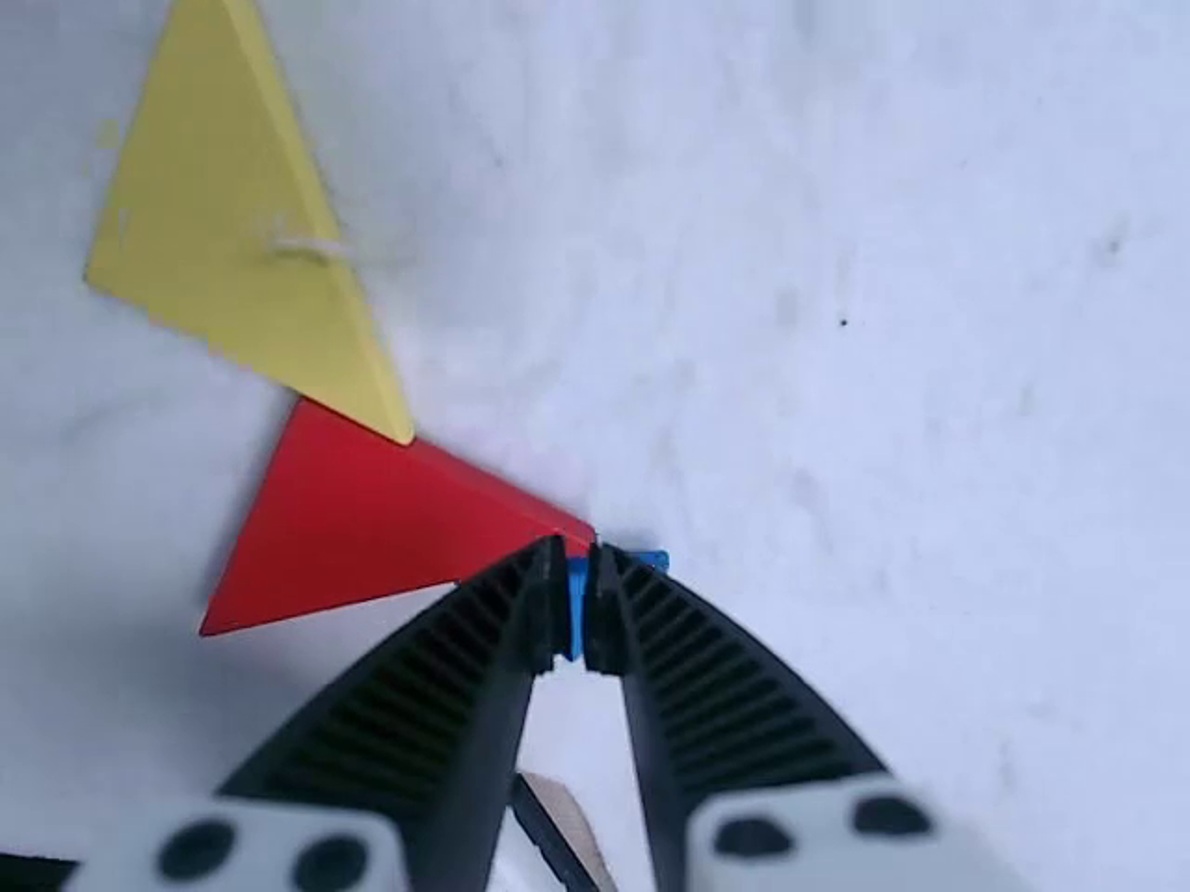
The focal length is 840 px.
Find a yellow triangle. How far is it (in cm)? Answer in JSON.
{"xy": [216, 175], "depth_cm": 15.4}
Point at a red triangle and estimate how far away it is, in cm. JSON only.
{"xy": [357, 519], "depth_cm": 17.9}
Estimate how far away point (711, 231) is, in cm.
16.0
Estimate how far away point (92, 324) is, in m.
0.17
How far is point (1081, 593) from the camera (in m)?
0.19
